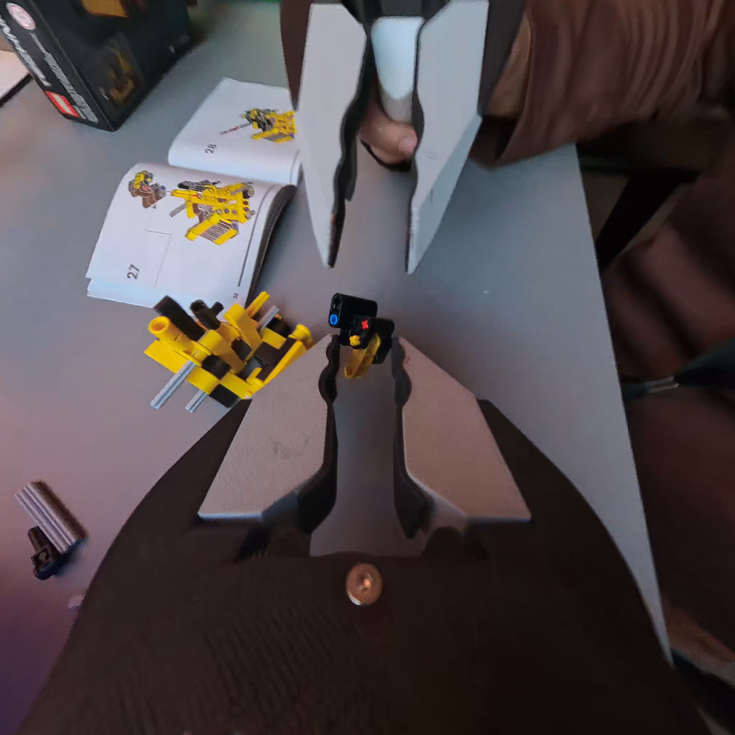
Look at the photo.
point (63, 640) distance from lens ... 129mm
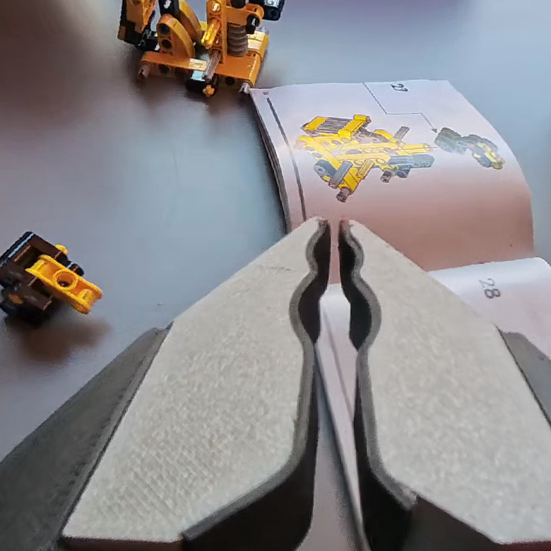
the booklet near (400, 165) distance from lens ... 225mm
